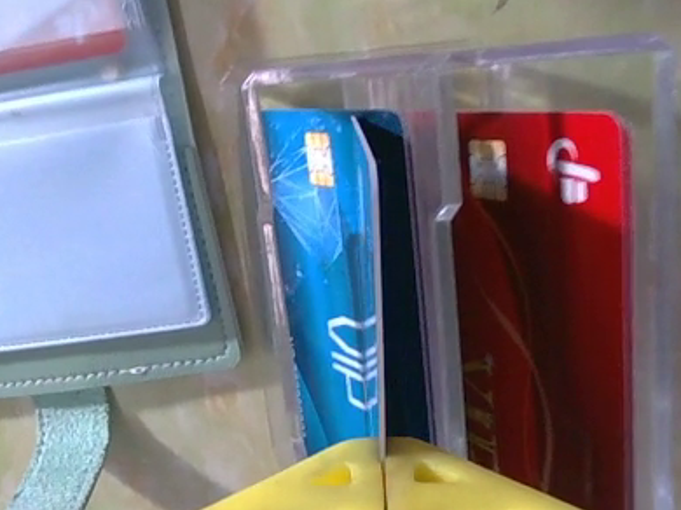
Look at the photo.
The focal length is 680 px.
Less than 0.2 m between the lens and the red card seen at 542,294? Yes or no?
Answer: yes
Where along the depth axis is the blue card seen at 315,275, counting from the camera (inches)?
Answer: 5.8 in
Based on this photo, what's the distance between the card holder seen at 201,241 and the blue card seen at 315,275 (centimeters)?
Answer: 3.9 cm
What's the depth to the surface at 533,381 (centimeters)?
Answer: 12.7 cm
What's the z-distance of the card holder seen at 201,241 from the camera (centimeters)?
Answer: 17.2 cm
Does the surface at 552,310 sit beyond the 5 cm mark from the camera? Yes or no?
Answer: yes
